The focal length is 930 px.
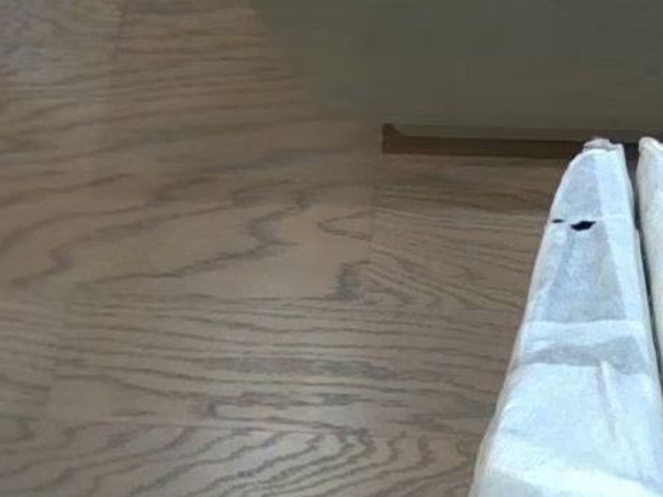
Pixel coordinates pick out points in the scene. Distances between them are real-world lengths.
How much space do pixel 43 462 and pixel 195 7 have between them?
509 mm

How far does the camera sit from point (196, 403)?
0.98 m

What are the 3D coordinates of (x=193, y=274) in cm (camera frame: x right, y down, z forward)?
(-13.6, 2.7, 101.7)

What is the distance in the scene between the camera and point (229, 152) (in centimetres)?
104.3

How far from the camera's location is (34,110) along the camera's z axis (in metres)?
1.11

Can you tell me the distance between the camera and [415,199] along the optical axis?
97.5 cm

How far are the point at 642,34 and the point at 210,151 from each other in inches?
20.63

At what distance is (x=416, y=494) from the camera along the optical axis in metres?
0.90

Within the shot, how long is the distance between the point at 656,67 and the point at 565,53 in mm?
77

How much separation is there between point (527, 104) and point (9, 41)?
2.067 feet

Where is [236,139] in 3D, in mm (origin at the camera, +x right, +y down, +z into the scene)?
(-97, -118, 1045)

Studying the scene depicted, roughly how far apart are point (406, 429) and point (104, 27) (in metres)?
0.57

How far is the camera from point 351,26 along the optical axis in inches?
28.59

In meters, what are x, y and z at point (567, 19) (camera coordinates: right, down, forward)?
(0.174, -0.172, 0.668)

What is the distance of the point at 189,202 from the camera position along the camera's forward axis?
40.92 inches

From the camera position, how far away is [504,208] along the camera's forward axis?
3.107 feet

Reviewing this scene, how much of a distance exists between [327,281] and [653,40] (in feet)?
1.43

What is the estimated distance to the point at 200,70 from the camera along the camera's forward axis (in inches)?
42.44
